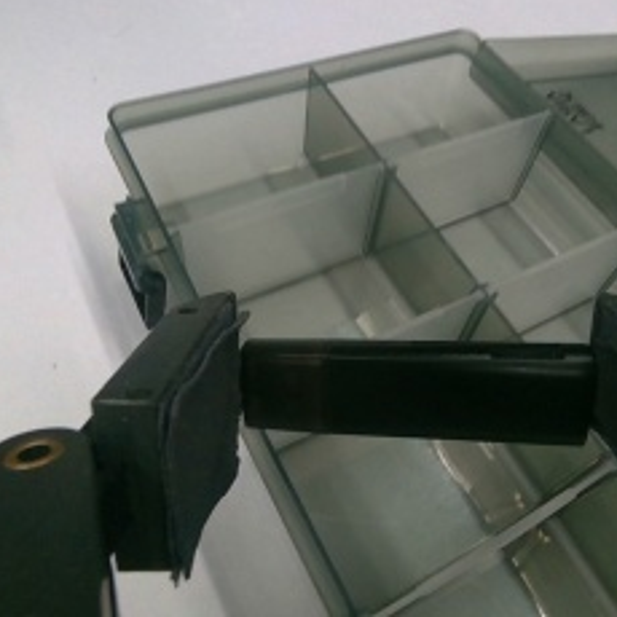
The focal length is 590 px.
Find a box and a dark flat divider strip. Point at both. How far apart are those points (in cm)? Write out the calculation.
Box: at (240, 135), depth ≈ 19.0 cm
Dark flat divider strip: at (401, 393), depth ≈ 8.6 cm
Offset across the image ≈ 8.1 cm
Depth offset = 19.0 − 8.6 = 10.4 cm
Distance = √(offset across the image² + depth offset²) = √(8.1² + 10.4²) = 13.2 cm
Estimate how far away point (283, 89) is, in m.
0.185
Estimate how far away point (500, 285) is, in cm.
14.6
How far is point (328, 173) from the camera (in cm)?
20.4
